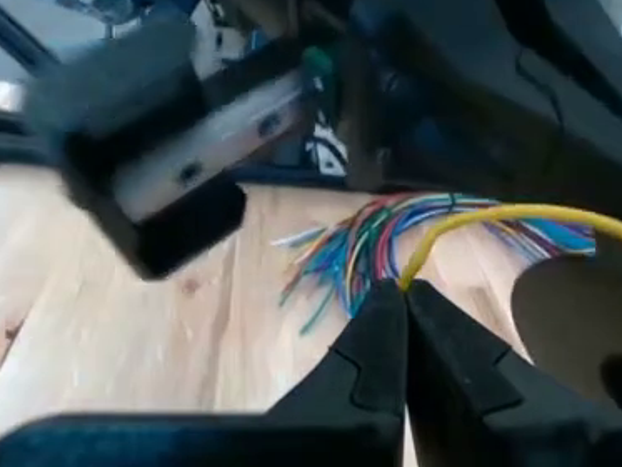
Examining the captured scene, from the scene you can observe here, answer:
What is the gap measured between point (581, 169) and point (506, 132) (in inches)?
0.61

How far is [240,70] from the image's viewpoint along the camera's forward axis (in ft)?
0.381

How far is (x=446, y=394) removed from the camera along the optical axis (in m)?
0.073

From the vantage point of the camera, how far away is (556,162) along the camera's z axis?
0.330 feet

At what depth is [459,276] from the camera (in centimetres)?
45.3

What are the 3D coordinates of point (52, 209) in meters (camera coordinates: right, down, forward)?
(-0.211, -0.020, 0.460)

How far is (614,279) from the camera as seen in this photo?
100 millimetres

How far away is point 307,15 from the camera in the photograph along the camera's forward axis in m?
0.106

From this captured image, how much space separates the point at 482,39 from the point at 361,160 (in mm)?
42

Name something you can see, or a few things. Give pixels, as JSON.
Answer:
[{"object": "yellow cord", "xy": [526, 212]}]

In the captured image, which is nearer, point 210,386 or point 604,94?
point 604,94

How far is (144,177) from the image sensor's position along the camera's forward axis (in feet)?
0.376

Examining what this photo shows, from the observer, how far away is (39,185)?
48.4 cm

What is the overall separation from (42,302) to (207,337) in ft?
0.372

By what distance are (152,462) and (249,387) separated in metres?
0.316

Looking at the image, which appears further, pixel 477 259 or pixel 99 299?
pixel 477 259

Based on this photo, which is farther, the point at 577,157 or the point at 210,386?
the point at 210,386

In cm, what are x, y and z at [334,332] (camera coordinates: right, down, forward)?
(1.7, 7.0, 38.5)
